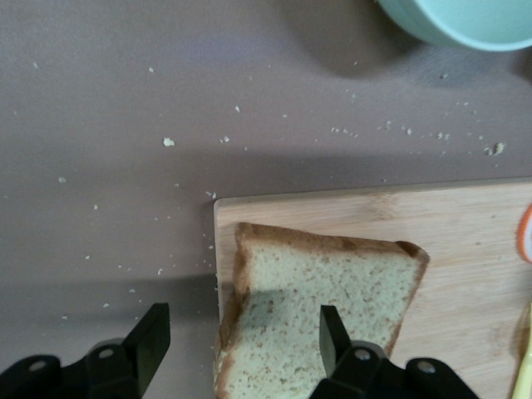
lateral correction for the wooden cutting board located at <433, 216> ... right by 11.7 cm
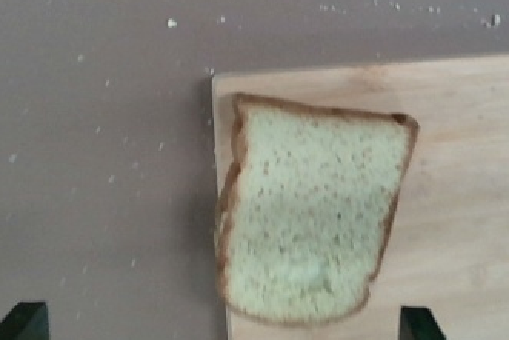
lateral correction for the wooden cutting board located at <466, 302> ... right by 15.6 cm
